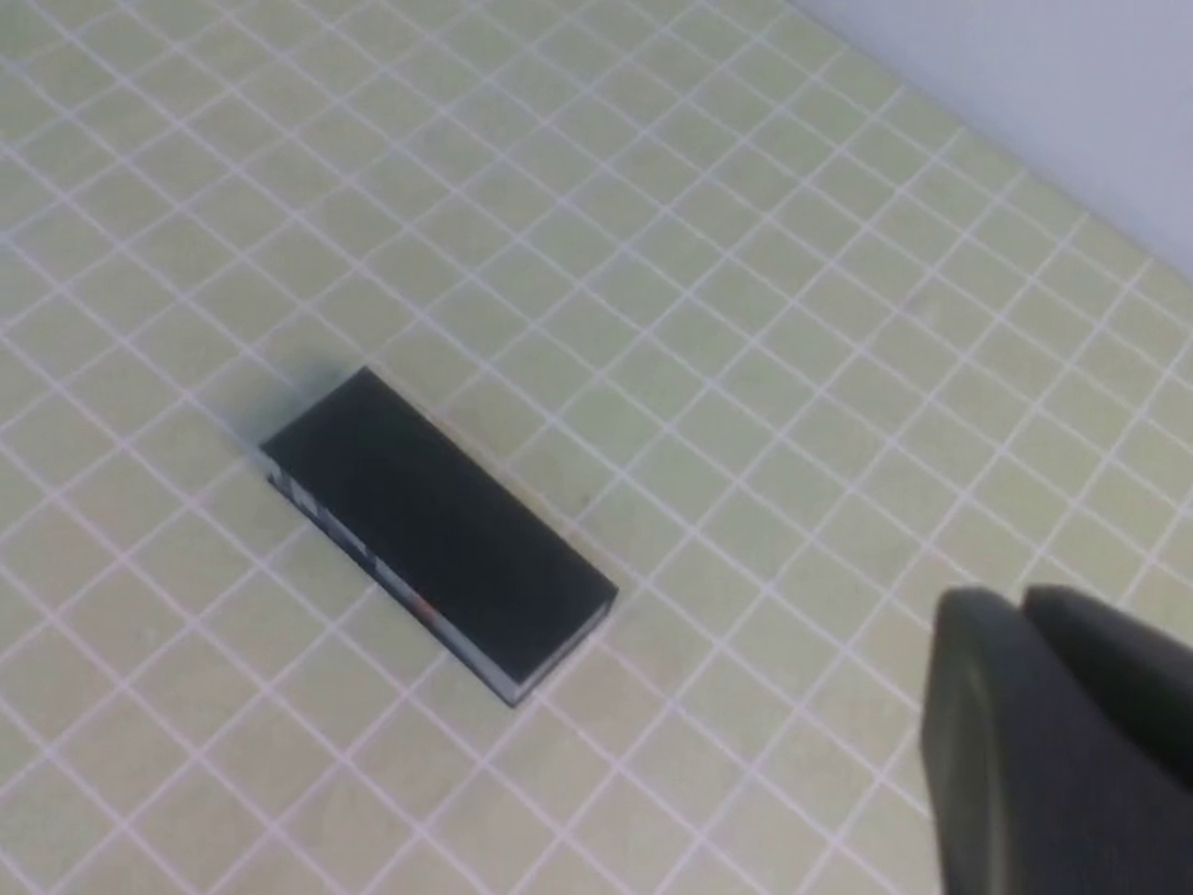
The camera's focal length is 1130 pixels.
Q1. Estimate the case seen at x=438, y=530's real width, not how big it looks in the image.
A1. Around 7.3 cm.

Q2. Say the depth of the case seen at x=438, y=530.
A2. Around 52.9 cm.

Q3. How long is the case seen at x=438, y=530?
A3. Around 17.3 cm.

